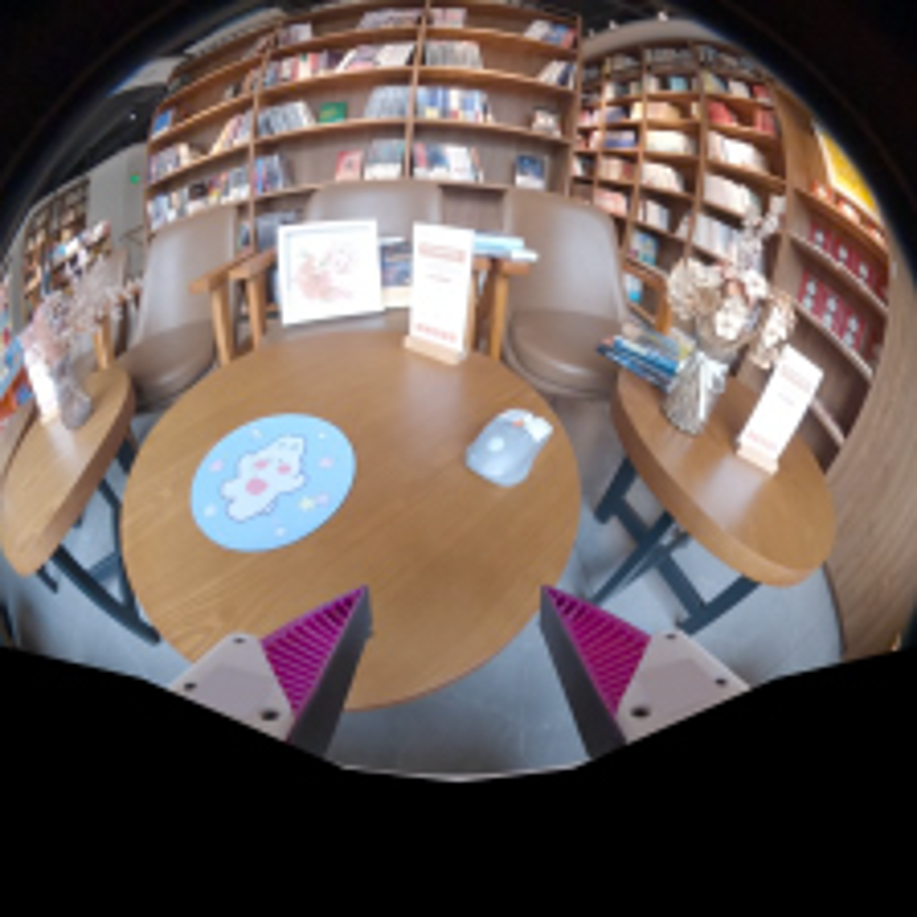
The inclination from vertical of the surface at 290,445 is 89°.
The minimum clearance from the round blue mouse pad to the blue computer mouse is 124 mm.
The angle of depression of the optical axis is 44°.
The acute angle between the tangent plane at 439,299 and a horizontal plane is 89°.
